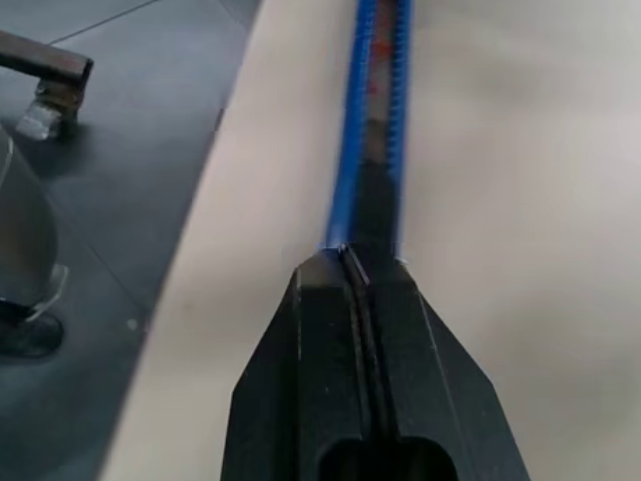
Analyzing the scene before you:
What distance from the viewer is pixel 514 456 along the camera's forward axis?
61 mm

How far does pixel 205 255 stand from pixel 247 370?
0.045 meters

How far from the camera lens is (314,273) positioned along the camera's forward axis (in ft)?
0.266

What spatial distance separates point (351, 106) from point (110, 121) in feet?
2.587

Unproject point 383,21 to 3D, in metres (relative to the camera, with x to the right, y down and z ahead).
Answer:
(0.015, -0.052, 0.127)

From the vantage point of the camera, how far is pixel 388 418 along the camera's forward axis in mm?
62

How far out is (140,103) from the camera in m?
0.834

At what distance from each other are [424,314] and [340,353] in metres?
0.013

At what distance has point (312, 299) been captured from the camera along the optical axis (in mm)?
73

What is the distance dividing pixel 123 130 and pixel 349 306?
823mm

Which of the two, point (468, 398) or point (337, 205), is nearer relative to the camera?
point (468, 398)

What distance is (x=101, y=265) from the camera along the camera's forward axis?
2.453 feet

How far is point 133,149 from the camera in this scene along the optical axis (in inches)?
32.07

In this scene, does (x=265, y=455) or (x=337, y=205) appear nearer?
(x=265, y=455)

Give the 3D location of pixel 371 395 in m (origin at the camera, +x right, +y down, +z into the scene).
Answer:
(0.006, 0.018, 0.065)

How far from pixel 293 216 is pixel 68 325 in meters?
0.681

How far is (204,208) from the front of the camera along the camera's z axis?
0.112m

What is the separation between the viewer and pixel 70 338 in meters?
0.703

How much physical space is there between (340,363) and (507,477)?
22 millimetres

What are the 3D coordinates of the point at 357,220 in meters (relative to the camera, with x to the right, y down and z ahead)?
(0.007, -0.004, 0.104)
